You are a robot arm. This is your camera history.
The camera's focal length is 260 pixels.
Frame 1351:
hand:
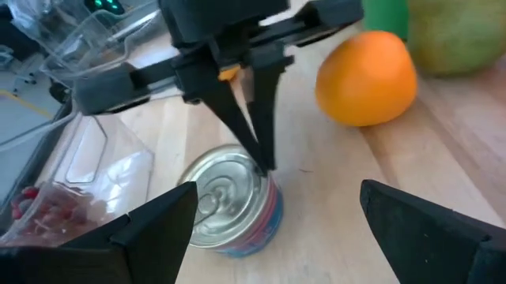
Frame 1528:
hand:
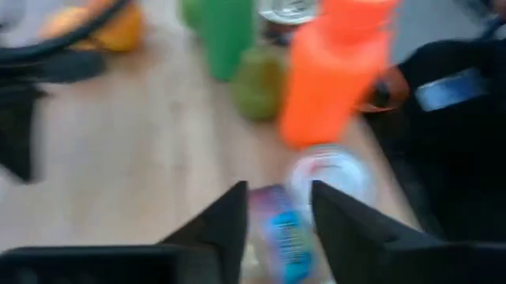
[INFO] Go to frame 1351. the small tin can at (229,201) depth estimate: 7.1 inches
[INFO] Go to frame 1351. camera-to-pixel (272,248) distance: 7.7 inches
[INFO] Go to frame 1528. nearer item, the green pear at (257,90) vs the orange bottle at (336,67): the orange bottle
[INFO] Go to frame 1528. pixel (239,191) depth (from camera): 3.7 inches
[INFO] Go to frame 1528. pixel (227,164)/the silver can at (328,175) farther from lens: pixel (227,164)
